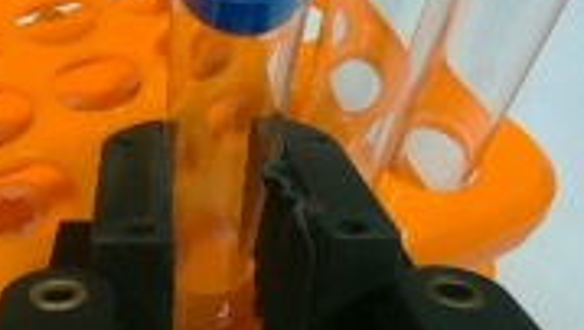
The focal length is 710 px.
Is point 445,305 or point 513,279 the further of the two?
point 513,279

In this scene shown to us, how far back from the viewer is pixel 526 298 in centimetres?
17.4

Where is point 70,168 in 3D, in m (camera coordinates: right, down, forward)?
(-0.039, 0.001, 0.120)

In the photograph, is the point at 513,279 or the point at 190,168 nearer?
the point at 190,168

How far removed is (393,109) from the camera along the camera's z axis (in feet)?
0.31

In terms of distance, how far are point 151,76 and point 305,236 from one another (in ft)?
0.24

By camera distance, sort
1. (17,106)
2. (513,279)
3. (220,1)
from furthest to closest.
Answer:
(513,279) → (17,106) → (220,1)

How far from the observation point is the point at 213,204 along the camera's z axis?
0.08m

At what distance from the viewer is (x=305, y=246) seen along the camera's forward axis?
0.250 ft

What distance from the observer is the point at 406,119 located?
0.11 m

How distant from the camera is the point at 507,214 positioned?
0.13 meters

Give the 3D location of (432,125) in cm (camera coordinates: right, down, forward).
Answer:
(2.2, -0.6, 12.1)

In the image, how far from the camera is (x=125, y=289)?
2.89 inches

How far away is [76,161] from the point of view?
121mm

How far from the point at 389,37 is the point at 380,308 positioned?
34 millimetres

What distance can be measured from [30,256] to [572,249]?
0.13 meters
